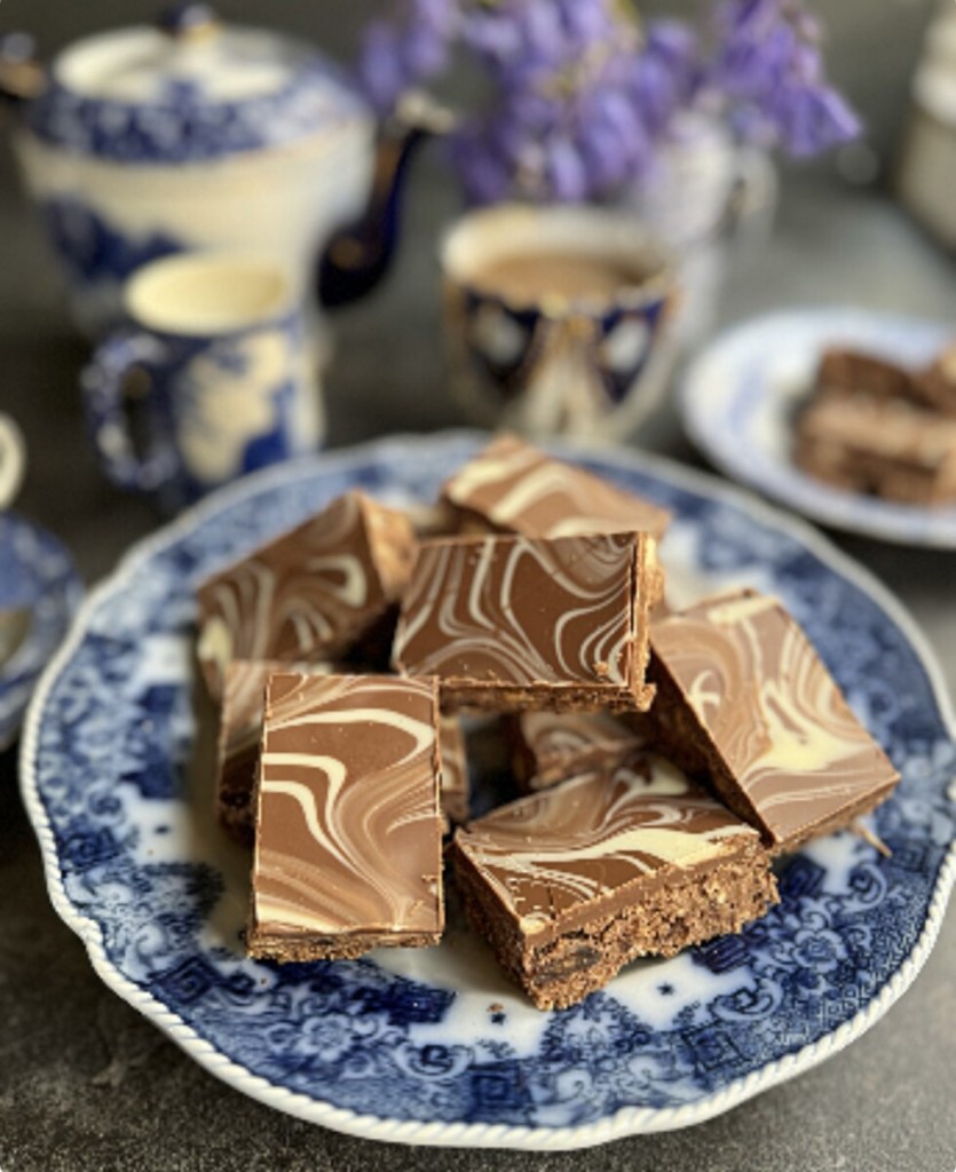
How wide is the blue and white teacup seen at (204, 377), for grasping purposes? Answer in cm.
Looks like 8.9 centimetres.
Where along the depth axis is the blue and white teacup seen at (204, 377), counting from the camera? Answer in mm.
The blue and white teacup seen at (204, 377) sits about 583 millimetres away.
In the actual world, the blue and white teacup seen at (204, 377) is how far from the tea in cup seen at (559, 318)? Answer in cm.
Best guess: 11.8 centimetres.
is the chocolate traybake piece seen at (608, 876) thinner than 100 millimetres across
yes
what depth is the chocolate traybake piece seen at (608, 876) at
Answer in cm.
About 44.7 centimetres from the camera.
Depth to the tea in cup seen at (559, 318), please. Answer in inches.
Depth: 23.7 inches.
